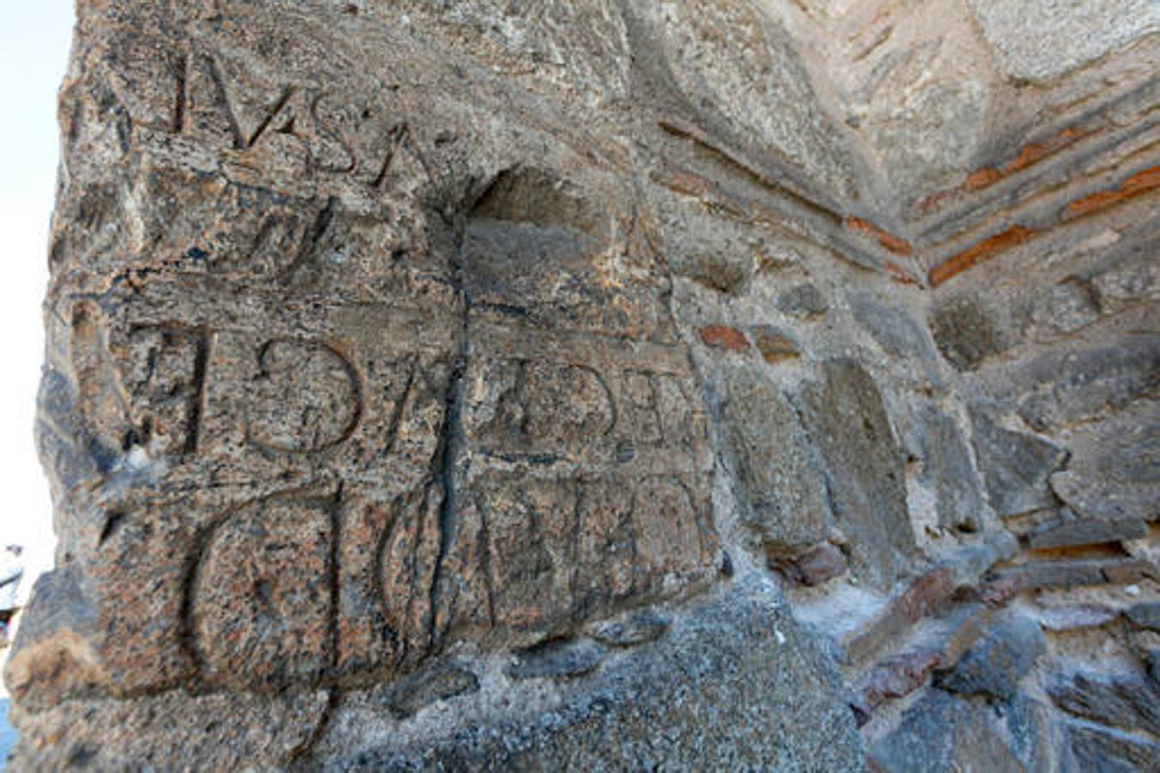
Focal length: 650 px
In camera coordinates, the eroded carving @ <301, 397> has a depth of 556 mm.
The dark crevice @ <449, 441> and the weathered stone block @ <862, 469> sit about 781 mm from each other.
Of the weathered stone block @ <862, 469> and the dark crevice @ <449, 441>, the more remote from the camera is the weathered stone block.
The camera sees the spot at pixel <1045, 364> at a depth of 1477 mm.
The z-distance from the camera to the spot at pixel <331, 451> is 558 mm.
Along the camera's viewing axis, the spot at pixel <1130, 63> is 1416 mm out.
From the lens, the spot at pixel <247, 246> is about 572 mm away.
